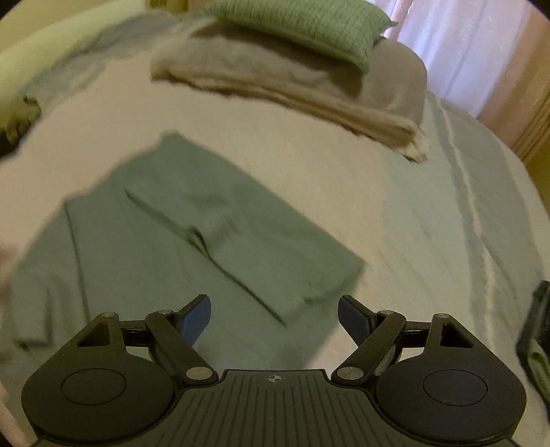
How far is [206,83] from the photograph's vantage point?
52.6 cm

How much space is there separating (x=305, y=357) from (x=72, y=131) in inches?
25.56

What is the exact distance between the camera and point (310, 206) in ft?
1.270

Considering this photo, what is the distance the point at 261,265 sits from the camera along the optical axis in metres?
0.307

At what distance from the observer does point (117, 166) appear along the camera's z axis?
366 mm

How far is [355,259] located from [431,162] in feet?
1.396

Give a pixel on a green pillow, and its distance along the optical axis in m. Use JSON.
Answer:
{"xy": [309, 24], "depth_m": 0.402}

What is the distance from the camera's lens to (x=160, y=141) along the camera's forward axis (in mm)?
420

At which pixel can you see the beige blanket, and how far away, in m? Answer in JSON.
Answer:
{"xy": [292, 86], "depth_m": 0.503}

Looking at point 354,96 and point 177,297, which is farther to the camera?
point 354,96

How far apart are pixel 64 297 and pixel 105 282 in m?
0.062

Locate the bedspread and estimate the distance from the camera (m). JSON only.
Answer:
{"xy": [395, 220], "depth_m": 0.406}

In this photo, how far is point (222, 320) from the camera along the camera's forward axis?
26.0 centimetres

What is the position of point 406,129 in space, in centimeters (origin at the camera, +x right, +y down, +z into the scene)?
(28.6, -24.2, 48.1)

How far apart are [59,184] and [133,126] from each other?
7.79 inches

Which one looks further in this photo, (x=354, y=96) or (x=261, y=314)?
(x=354, y=96)

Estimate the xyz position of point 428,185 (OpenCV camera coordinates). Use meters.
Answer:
(0.337, -0.117, 0.491)

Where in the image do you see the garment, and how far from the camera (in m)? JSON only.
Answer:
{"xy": [179, 248], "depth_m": 0.300}

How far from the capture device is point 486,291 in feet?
1.166

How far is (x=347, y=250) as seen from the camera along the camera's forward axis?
1.143 feet

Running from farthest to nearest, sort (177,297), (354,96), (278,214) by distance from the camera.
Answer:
1. (354,96)
2. (278,214)
3. (177,297)
